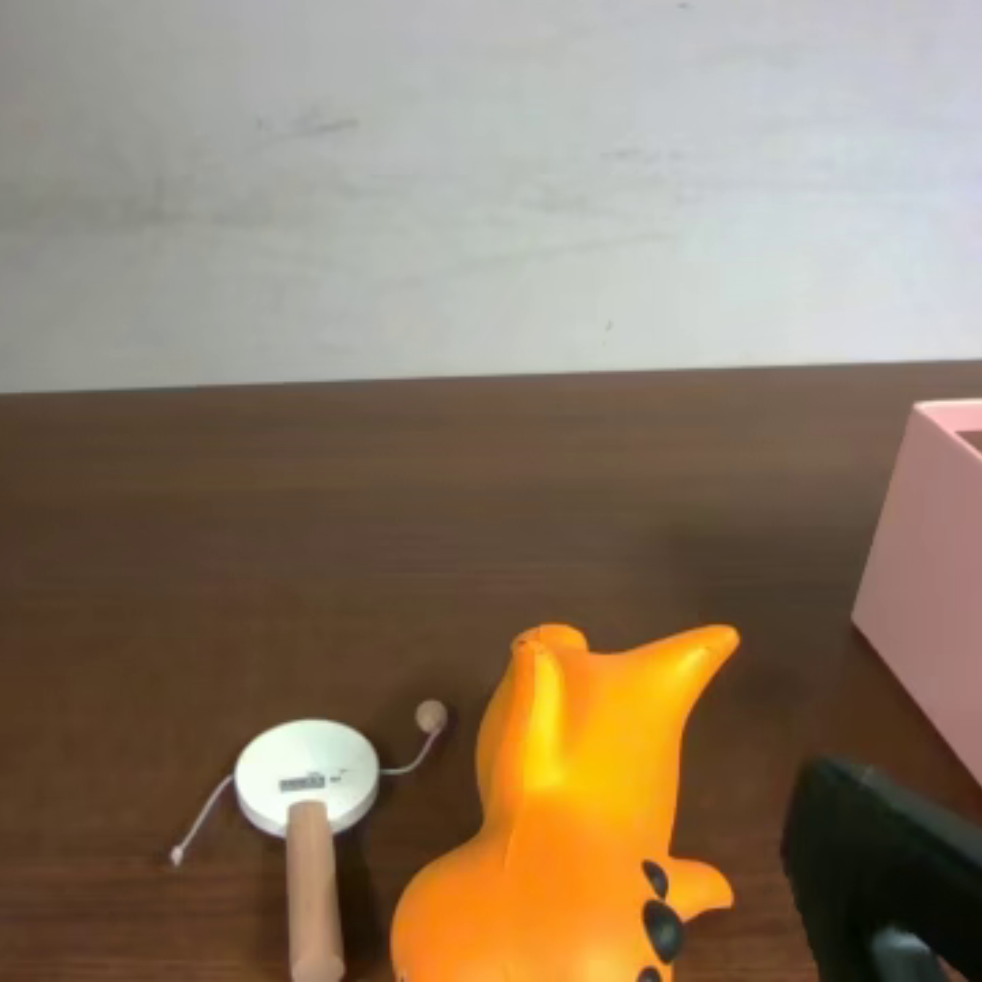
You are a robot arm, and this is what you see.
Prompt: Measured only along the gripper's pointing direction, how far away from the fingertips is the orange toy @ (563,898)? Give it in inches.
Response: 3 inches.

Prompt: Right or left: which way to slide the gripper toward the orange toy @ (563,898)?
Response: Right.

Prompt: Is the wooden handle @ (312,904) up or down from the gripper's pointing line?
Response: Down.

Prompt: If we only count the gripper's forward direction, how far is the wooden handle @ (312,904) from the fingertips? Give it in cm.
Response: 11 centimeters.

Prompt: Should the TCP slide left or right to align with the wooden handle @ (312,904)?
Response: Left.

